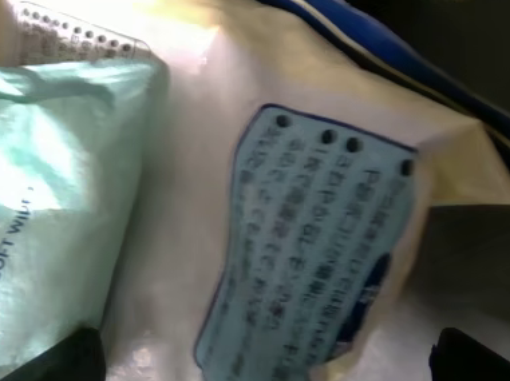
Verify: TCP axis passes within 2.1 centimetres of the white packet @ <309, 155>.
no

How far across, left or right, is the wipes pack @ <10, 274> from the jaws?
Should be 0.048 metres left.

